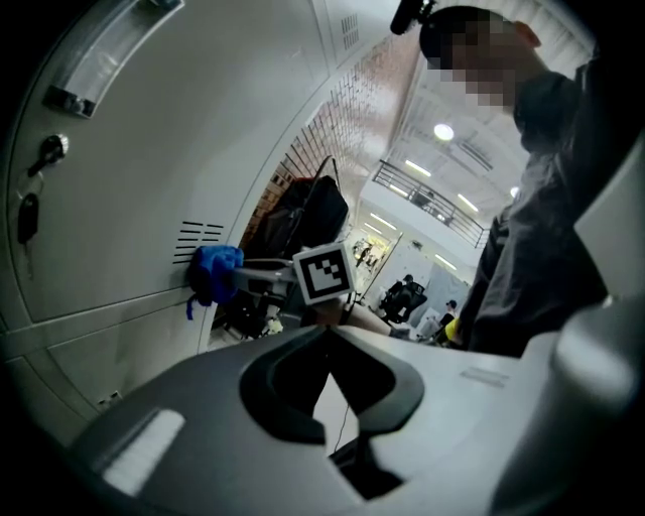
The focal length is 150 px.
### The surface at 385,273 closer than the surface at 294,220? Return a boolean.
false

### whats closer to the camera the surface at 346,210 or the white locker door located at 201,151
the white locker door located at 201,151

